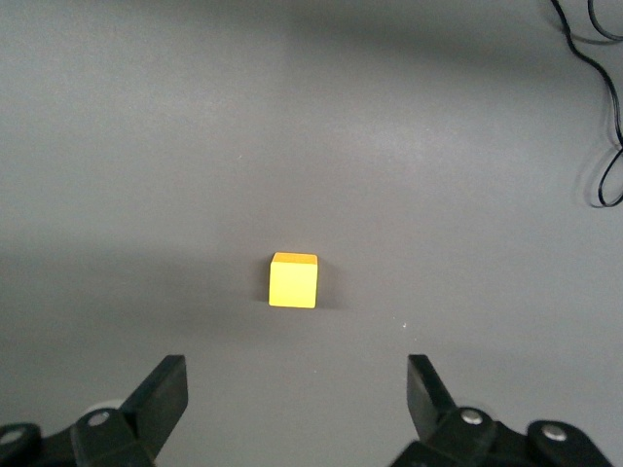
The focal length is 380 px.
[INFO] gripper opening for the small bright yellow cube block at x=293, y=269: 2.0 inches.
